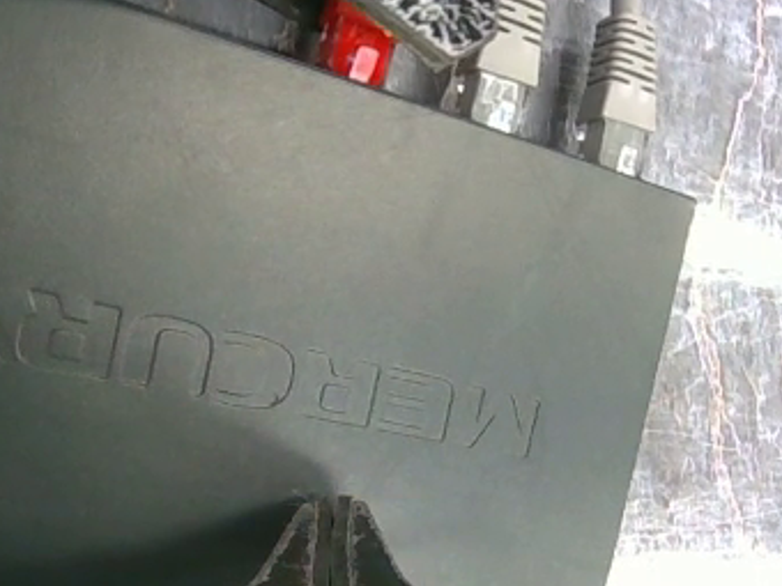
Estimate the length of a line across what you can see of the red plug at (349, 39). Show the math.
Real size ≈ 1.3 cm
Opposite edges: (319, 29), (391, 53)
Apparent size = √((391 − 319)² + (53 − 29)²) = 76 px
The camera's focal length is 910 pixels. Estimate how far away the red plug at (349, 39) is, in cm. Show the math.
Distance from the camera = focal length × real size / apparent size = 910 × 1.3 / 76 = 15.6 cm
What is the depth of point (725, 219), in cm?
20.8
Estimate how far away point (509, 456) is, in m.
0.165
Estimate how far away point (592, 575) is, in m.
0.175
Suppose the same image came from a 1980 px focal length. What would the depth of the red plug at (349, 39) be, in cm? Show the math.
Distance from the camera = focal length × real size / apparent size = 1980 × 1.3 / 76 = 33.9 cm
